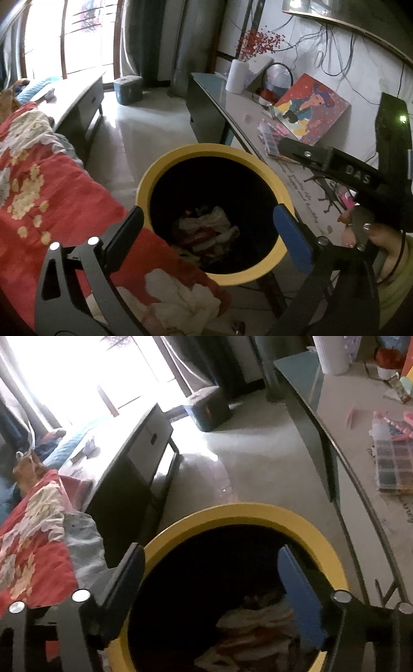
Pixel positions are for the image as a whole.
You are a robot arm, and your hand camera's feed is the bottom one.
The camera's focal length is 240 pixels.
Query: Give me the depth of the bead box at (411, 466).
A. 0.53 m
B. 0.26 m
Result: B. 0.26 m
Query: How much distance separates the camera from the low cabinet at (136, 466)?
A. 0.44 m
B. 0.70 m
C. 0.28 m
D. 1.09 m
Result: D. 1.09 m
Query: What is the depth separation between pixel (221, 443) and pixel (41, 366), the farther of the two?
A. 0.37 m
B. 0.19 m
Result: A. 0.37 m
